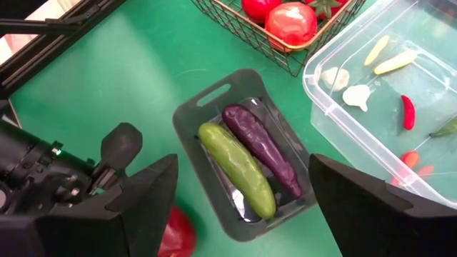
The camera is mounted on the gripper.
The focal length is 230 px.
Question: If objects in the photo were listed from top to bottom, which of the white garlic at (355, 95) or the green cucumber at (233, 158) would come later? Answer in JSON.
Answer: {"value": "the green cucumber"}

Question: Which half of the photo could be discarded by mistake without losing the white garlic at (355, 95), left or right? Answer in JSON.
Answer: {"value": "left"}

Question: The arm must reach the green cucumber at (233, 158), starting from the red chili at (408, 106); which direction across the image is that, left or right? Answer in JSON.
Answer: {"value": "left"}

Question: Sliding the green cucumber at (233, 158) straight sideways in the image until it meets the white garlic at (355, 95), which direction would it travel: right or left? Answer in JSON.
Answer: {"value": "right"}

